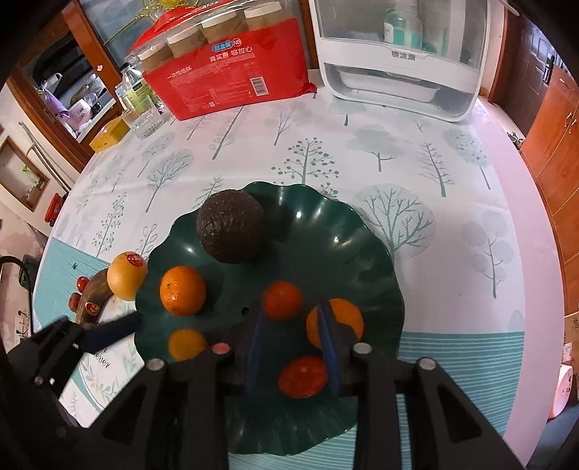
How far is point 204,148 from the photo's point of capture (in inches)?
11.94

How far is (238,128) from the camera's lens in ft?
1.009

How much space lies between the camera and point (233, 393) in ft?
0.216

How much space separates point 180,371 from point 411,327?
0.169 metres

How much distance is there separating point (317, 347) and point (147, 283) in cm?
17.6

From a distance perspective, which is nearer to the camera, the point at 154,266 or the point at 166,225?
the point at 154,266

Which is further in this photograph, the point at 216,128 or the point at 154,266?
the point at 216,128

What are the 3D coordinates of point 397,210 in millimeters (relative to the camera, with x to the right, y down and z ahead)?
(106, -38, 200)

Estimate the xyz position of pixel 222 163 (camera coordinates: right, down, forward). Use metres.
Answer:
(-0.094, -0.117, 0.277)

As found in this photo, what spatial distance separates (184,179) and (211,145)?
0.240 feet

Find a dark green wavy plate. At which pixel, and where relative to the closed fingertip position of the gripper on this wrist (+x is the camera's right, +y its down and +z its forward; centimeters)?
[362, 246], offset (5.7, -3.8, 4.2)

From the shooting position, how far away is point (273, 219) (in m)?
0.203

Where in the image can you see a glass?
(145,119)

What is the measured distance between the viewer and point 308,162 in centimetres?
24.7

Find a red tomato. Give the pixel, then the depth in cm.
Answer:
(303, 376), 13.0 cm

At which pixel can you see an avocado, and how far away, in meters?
[232,228], 0.161 meters

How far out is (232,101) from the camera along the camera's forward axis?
32.8 centimetres

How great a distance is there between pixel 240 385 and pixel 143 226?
11.17 inches

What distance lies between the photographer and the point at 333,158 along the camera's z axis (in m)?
0.243

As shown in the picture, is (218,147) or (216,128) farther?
(216,128)

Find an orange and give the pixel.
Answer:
(344, 318)

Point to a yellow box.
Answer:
(109, 136)

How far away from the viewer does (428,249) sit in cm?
17.9
